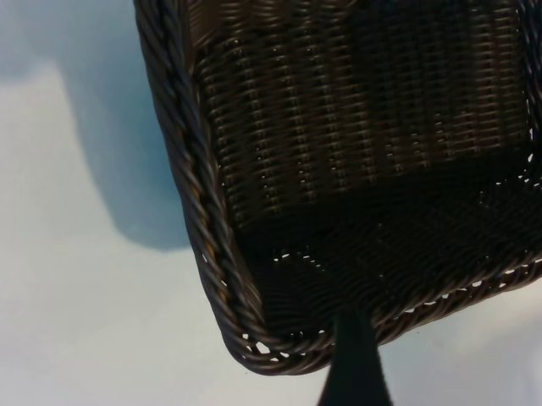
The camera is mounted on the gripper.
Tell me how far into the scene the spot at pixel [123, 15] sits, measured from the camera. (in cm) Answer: about 24.3 centimeters
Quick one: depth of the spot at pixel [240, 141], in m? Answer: about 0.267 meters
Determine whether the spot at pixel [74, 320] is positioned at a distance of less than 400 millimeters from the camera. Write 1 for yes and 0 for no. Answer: 1
